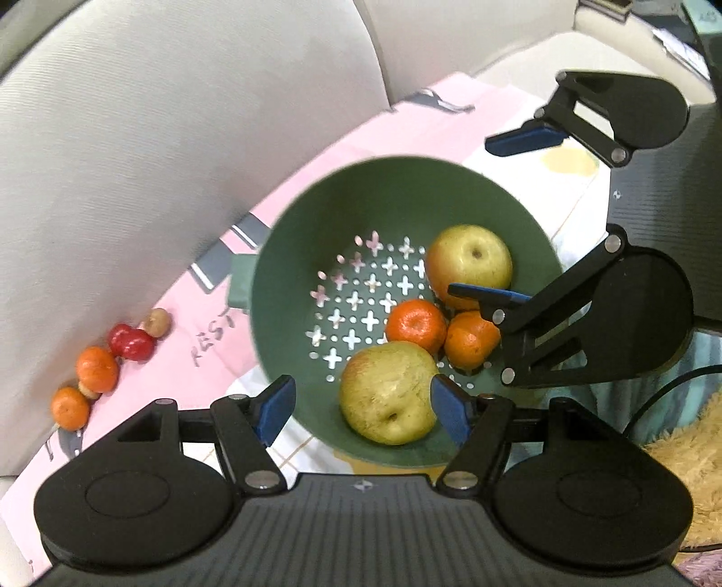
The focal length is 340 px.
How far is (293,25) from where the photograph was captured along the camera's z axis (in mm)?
242

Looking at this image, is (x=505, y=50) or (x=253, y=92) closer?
(x=253, y=92)

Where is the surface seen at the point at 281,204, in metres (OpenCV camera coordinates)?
(-0.079, -0.090, 0.310)

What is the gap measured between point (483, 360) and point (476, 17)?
0.482 meters

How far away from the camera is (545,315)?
0.405 feet

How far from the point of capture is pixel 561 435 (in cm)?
7.0

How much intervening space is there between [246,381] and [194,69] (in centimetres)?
26.4

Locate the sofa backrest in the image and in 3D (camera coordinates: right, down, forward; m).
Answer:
(158, 136), at (-0.173, -0.137, 0.222)

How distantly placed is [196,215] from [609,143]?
313 millimetres

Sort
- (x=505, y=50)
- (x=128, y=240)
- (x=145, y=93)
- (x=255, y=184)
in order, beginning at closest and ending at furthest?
(x=145, y=93), (x=128, y=240), (x=255, y=184), (x=505, y=50)

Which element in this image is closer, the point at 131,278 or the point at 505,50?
the point at 131,278

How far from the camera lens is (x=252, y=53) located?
0.235 metres

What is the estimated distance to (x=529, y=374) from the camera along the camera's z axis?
11.9cm

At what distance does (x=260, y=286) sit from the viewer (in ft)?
0.643

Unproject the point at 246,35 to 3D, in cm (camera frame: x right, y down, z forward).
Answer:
(-10.6, -23.7, 22.3)

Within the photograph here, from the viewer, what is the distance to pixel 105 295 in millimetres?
249

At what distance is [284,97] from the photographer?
10.88 inches

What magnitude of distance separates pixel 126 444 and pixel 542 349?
13.9 centimetres
